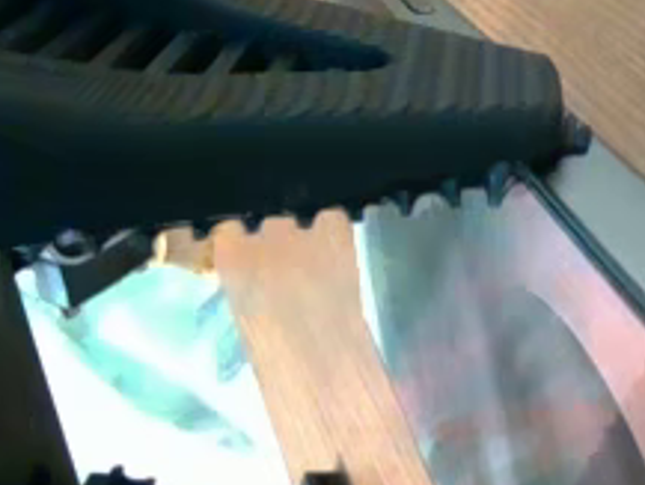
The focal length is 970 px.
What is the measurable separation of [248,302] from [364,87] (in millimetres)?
687

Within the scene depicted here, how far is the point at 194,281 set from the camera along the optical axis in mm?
932

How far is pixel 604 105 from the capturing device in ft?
1.123

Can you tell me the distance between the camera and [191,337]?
95.4 centimetres

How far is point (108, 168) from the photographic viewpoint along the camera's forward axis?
2.67 inches

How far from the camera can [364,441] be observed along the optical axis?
0.516 m

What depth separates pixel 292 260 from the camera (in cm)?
66.6

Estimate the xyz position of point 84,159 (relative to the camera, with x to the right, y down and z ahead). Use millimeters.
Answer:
(-16, -5, 67)

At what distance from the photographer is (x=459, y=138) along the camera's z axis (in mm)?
74

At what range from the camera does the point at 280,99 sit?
7.3cm

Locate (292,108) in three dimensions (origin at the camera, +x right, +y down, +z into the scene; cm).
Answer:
(-0.2, -1.0, 7.2)

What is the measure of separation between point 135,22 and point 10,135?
0.027m

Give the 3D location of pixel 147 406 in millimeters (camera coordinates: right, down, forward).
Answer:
(-167, 161, 970)

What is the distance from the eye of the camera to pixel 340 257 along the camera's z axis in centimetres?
58.1
